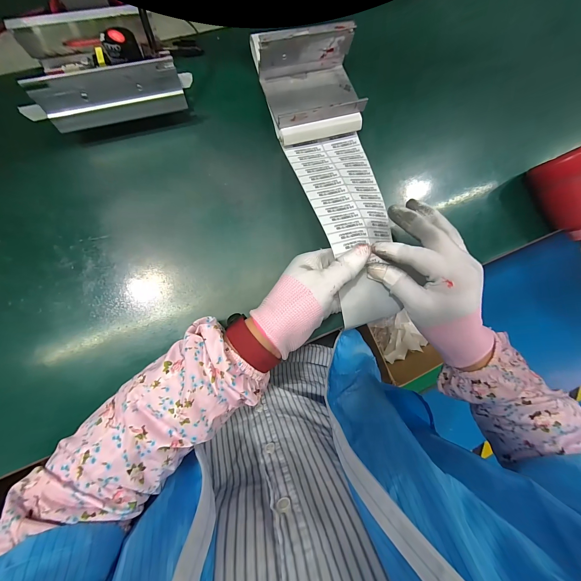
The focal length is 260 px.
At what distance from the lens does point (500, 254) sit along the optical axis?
0.36 metres

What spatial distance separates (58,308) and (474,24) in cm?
66.8

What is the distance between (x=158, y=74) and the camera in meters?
0.26

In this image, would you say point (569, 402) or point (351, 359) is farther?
point (351, 359)

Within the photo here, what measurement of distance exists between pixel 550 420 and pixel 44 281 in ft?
1.71

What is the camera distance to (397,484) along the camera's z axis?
20.2 centimetres

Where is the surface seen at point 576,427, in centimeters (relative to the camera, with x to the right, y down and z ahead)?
(26.6, 12.7, 24.5)

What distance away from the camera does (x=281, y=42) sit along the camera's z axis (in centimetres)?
28.6

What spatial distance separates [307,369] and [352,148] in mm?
336

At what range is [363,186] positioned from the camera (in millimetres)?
319

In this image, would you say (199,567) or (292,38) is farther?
(292,38)

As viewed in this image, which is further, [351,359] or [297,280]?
[351,359]

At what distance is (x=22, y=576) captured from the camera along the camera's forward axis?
0.16 meters

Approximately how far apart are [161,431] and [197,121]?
33.3cm

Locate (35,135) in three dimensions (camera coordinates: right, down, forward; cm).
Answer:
(-28.0, -17.0, 28.8)

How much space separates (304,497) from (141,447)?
13.7 centimetres

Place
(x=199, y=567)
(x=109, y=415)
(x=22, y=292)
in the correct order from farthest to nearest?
1. (x=22, y=292)
2. (x=109, y=415)
3. (x=199, y=567)

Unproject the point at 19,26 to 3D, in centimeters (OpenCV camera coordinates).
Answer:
(-25.9, -25.2, 25.2)

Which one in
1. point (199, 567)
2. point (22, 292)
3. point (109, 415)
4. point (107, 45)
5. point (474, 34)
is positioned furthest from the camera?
point (474, 34)

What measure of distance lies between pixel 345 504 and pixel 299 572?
2.20 inches

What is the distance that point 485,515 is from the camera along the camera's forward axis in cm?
18.1

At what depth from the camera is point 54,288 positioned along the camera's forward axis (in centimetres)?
27.7

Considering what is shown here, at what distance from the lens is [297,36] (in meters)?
0.28
